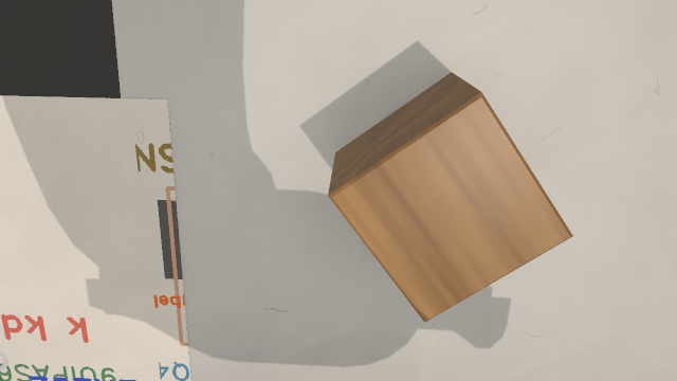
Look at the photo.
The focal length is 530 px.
camera-to-surface at <605, 306> distance: 19.4 cm
the surface at <374, 2> → the cube at <443, 197> length: 6.8 cm
camera-to-surface at <62, 356> distance: 20.9 cm
camera range to the cube at <443, 197>: 13.5 cm
